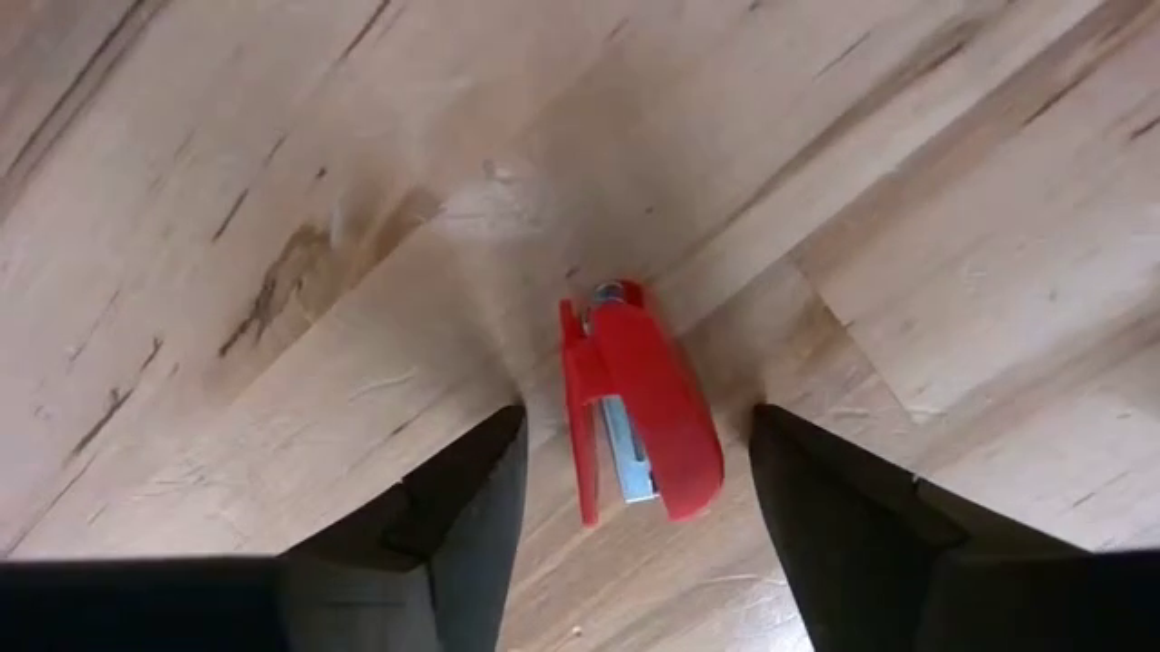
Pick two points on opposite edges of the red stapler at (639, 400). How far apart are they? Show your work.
True span: about 4.0 cm
Edge pixels: (623, 280), (653, 498)
Span in pixels = sqrt((653 - 623)^2 + (498 - 280)^2) = 220 px
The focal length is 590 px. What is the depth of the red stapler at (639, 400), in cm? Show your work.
Depth = focal length * true span / span in pixels = 590 * 4.0 / 220 = 10.7 cm
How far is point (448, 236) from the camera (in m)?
0.101
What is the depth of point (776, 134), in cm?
9.8
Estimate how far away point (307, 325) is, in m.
0.104
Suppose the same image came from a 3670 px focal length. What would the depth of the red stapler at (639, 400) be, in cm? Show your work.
Depth = focal length * true span / span in pixels = 3670 * 4.0 / 220 = 66.7 cm
